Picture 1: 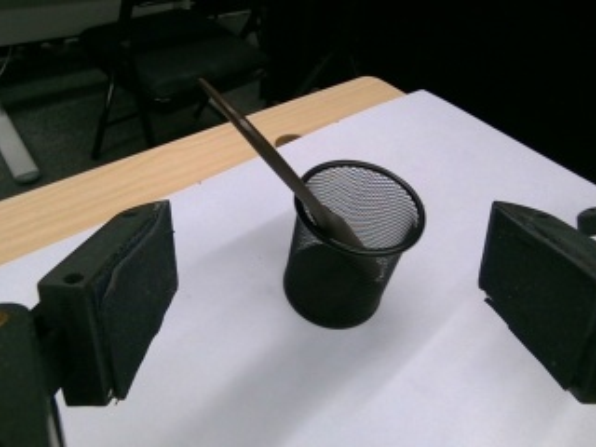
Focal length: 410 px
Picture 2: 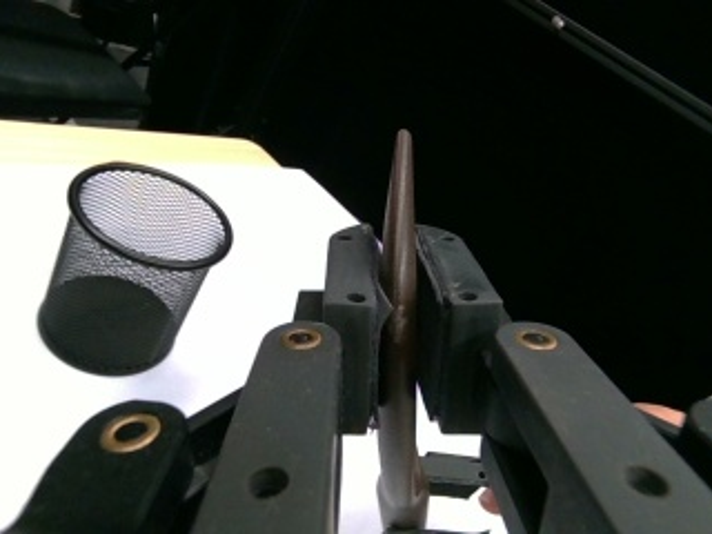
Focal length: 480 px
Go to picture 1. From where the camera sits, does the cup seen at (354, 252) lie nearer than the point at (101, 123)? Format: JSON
{"answer": true}
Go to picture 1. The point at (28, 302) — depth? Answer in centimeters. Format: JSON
{"answer_cm": 29.7}
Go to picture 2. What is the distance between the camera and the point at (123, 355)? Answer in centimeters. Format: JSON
{"answer_cm": 28.9}
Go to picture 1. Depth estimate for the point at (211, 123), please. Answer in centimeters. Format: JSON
{"answer_cm": 156.0}
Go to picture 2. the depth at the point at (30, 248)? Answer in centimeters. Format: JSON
{"answer_cm": 33.3}
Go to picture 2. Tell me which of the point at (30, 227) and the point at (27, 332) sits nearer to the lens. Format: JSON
{"answer": "point at (27, 332)"}
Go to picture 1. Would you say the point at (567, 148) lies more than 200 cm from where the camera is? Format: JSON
{"answer": false}
